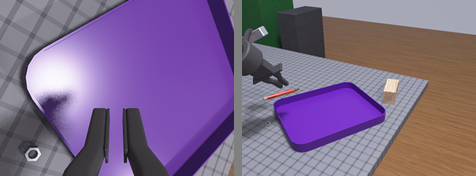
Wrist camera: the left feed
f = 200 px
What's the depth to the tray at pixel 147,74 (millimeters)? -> 254 mm
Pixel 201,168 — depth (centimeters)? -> 31.5 cm
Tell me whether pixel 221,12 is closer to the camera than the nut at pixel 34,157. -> No
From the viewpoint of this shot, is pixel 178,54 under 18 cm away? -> No
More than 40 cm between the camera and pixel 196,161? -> No
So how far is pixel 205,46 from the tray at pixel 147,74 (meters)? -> 0.110 m
